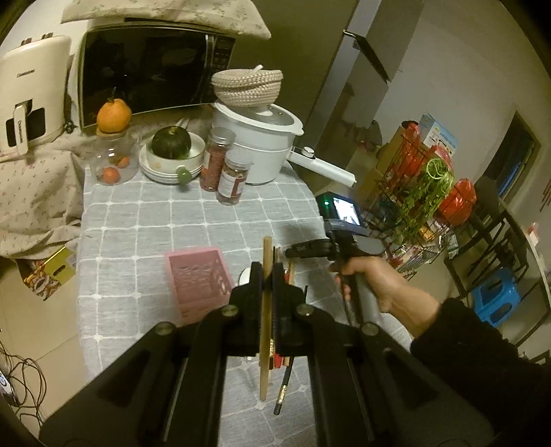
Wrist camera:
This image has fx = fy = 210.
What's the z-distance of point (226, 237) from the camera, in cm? 41.3
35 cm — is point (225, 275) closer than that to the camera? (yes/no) Yes.
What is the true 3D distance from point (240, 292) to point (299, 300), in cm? 2.8
